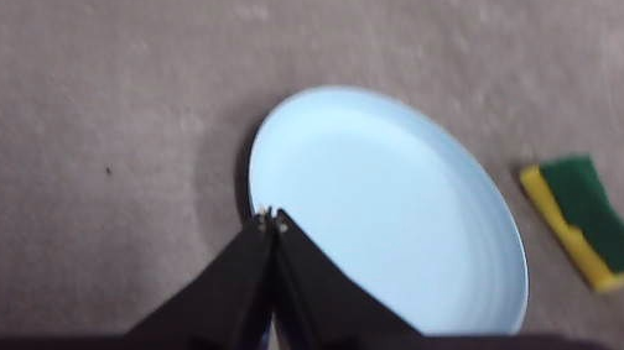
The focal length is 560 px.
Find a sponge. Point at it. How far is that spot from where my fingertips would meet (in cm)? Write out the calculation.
Where the fingertips would meet: at (271, 228), depth ~ 13.3 cm
Sponge: at (591, 220), depth ~ 43.9 cm
Forward = object depth - fingertip depth = 43.9 - 13.3 = 30.6 cm
Right of the fingertips ~ 24.8 cm
Down from the fingertips ~ 5.6 cm
Distance = sqrt(forward**2 + right**2 + down**2) = sqrt(30.6**2 + 24.8**2 + 5.6**2) = 39.8 cm
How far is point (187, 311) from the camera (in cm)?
8.5
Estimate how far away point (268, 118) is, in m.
0.374
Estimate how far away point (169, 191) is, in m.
0.326
